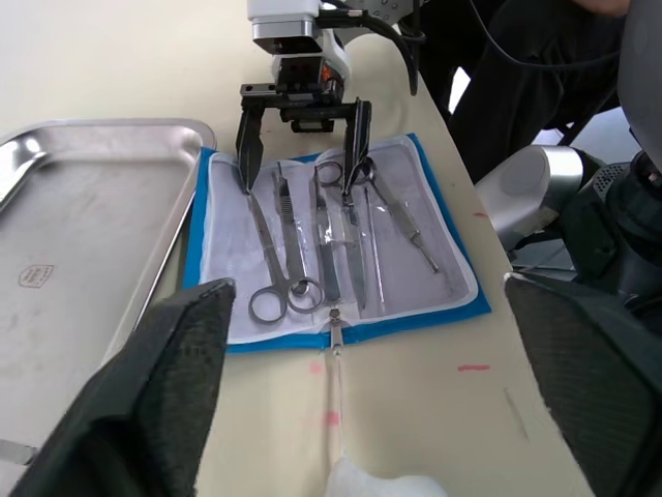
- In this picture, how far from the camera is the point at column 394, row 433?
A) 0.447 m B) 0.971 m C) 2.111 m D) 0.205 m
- D
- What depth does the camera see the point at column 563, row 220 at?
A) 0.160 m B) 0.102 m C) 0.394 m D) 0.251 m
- C
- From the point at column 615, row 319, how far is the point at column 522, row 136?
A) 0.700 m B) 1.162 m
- A
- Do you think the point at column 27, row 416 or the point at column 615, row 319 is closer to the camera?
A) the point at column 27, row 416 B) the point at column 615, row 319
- B
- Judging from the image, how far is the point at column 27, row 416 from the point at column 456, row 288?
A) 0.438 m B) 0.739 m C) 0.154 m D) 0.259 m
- D
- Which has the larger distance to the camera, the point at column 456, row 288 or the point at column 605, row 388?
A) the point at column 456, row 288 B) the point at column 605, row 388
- A
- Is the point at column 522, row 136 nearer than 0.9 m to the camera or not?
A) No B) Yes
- B
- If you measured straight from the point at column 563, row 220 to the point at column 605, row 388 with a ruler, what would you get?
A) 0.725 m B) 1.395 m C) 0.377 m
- C
